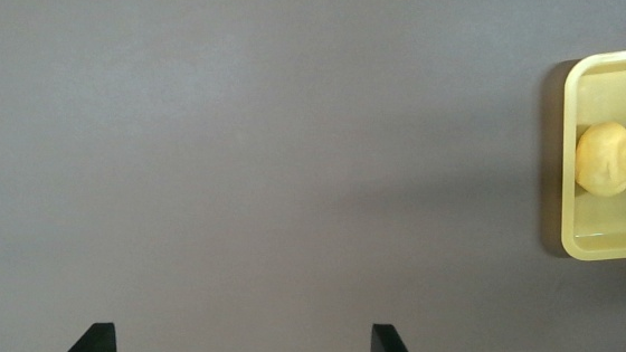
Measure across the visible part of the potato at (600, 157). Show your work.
Physical size ~ 8.9 cm
Edge pixels: (600, 124), (600, 196)
Apparent size = 196 - 124 = 72 px
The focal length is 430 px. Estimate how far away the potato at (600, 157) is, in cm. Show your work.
Depth = focal length * physical size / apparent size = 430 * 8.9 / 72 = 53.2 cm
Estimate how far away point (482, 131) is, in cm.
56.3
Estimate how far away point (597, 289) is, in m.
0.585
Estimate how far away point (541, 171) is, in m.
0.565
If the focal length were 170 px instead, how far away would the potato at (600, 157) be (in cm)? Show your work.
Depth = focal length * physical size / apparent size = 170 * 8.9 / 72 = 21.0 cm
